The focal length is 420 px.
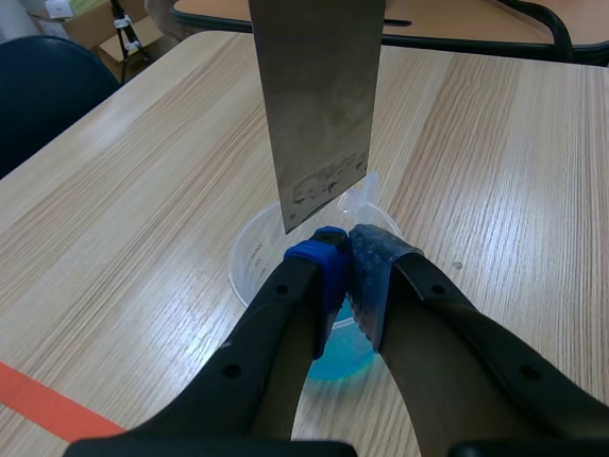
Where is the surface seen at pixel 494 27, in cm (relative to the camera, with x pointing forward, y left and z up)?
(54.6, -25.4, 26.9)

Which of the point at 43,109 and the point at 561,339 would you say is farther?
the point at 43,109

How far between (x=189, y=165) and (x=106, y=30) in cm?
170.3

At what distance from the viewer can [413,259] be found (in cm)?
10.3

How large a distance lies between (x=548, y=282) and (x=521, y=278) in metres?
0.02

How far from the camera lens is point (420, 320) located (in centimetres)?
9.1

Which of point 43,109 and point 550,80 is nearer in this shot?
point 550,80

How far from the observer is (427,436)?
0.301 feet

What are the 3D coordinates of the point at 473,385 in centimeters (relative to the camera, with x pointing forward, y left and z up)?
(7.3, -3.0, -2.8)

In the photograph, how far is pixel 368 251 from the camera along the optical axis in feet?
0.37

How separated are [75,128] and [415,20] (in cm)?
47.5

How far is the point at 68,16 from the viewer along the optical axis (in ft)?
5.61

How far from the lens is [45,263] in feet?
1.19

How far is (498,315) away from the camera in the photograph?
27.7cm

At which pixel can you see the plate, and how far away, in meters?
(317,82), 0.119 meters

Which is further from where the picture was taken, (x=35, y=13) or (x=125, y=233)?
(x=35, y=13)

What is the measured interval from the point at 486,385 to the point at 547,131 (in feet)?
1.34

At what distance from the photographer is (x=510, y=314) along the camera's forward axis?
0.28 metres
